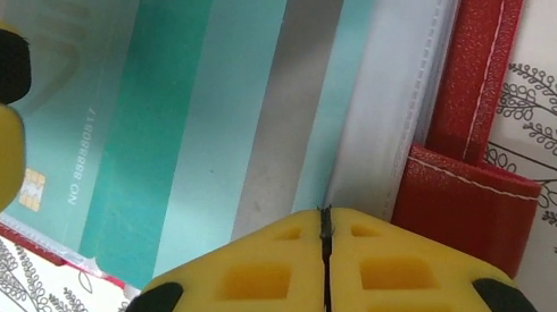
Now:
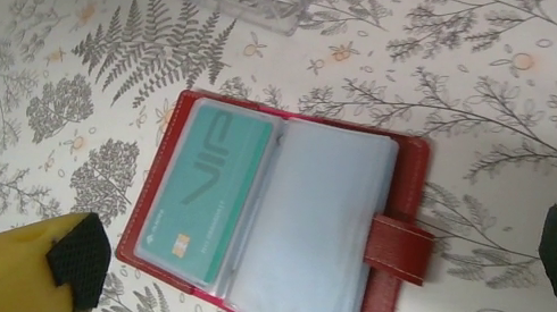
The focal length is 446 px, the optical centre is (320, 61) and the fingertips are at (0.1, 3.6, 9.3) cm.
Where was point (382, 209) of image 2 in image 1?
[424, 133]
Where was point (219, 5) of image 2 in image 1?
out of view
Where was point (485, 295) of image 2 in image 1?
out of view
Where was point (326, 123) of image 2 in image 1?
out of view
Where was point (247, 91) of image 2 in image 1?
out of view
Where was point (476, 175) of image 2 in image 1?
out of view
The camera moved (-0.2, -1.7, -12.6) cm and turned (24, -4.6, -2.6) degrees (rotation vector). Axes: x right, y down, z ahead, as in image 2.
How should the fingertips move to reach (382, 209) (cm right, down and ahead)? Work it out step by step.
Same point in image 1: (424, 133)
Lens distortion: small
Without the rotation = (424, 133) rotated by (-24, 4.6, 2.6) degrees = (477, 365)
Disparity in y = 365 − 209 = 156 px
Pixels from centre = 365 − 61 = 304 px
Depth = (focal length × move down − pixels from centre × move ahead) ÷ disparity = (446 × (-1.7) − 304 × (-12.6)) ÷ 156 = (-758.2 − (-3830.4)) ÷ 156 = 3072.2 ÷ 156 = 19.7 cm
Right of the camera = (x − centre x) × depth ÷ focal length = (382 − 320) × 19.7 ÷ 446 = 2.7 cm
Down from the camera = (y − centre y) × depth ÷ focal length = (209 − 61) × 19.7 ÷ 446 = 6.5 cm
From the fingertips = (right, down, depth) − fingertips = (2.7, 6.5, 19.7) − (0.1, 3.6, 9.3) = (2.6, 2.9, 10.4) cm
Would the fingertips close on that exact spot? no
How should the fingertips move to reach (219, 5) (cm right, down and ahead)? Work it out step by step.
Same point in image 1: out of view, so can't triangulate
Estimated depth ≈ 31.5 cm
Right of the camera = (x − centre x) × depth ÷ focal length = (219 − 320) × 31.5 ÷ 446 = -7.1 cm
Down from the camera = (y − centre y) × depth ÷ focal length = (5 − 61) × 31.5 ÷ 446 = -4.0 cm
From the fingertips = (right, down, depth) − fingertips = (-7.1, -4.0, 31.5) − (0.1, 3.6, 9.3) = (-7.2, -7.6, 22.2) cm
Would the fingertips close on that exact spot? no
